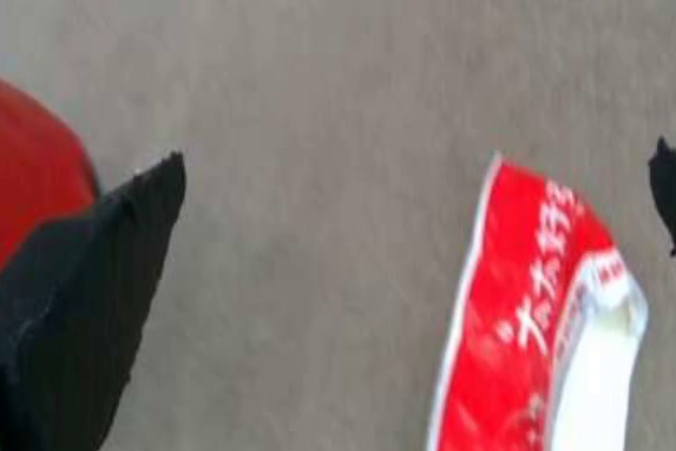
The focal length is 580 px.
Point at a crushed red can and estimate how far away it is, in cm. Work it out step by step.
Position in the image: (525, 449)
Edges: (448, 333), (630, 373)
Apparent size = √((630 - 448)² + (373 - 333)²) = 186 px
True size ≈ 10.2 cm
Depth = focal length · true size / apparent size = 580 · 10.2 / 186 = 31.8 cm
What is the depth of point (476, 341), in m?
0.339
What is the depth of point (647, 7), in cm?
37.9
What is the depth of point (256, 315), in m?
0.412
